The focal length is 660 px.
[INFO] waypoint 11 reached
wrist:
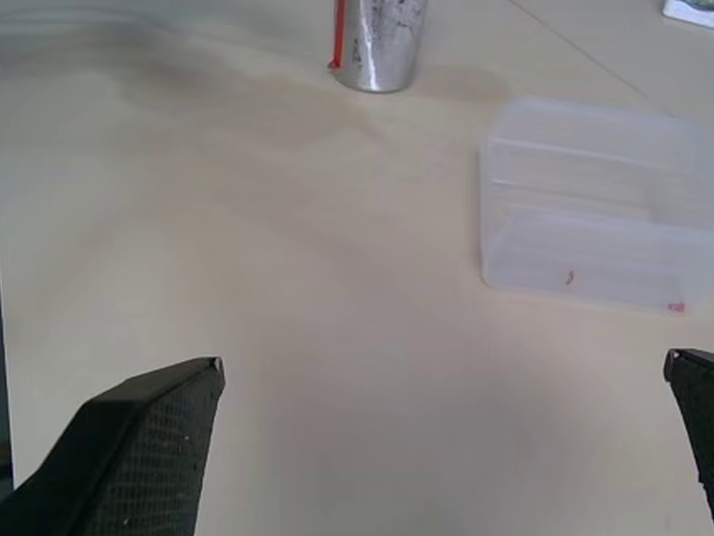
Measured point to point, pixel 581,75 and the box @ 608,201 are 6.3 inches apart.
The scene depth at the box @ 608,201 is 13.3 inches.
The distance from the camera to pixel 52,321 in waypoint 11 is 10.0 inches.
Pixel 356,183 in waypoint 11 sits 13.2 inches from the camera.
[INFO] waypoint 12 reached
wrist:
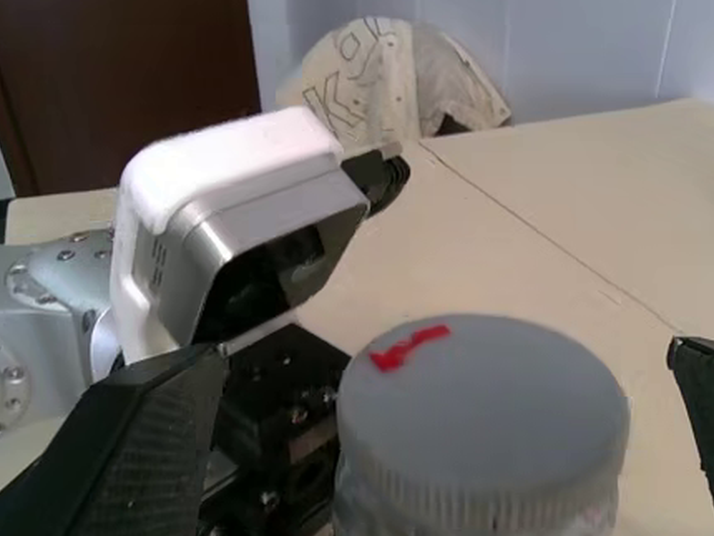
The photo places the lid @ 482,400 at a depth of 3.7 inches.
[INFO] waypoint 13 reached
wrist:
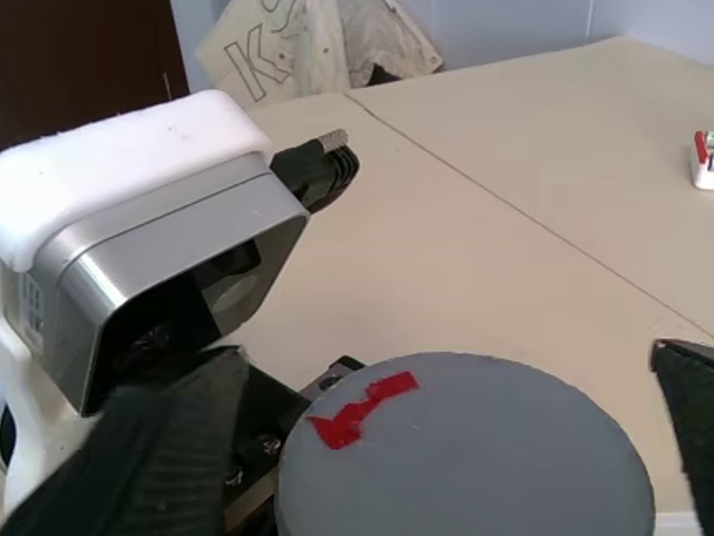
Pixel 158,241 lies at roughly 3.9 inches from the camera.
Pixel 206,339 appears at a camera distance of 5.2 inches.
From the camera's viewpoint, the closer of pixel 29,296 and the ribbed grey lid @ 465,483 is the ribbed grey lid @ 465,483.
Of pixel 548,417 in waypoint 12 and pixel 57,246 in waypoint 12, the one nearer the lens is pixel 548,417 in waypoint 12.
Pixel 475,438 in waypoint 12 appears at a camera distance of 3.5 inches.
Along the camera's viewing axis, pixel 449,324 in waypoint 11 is 10.4 inches out.
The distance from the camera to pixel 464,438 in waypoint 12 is 3.5 inches.
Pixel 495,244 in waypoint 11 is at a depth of 10.7 inches.
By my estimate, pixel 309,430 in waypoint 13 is 3.4 inches from the camera.
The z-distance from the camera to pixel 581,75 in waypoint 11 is 18.1 inches.
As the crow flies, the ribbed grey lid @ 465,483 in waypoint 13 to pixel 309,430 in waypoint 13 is 0.9 inches.
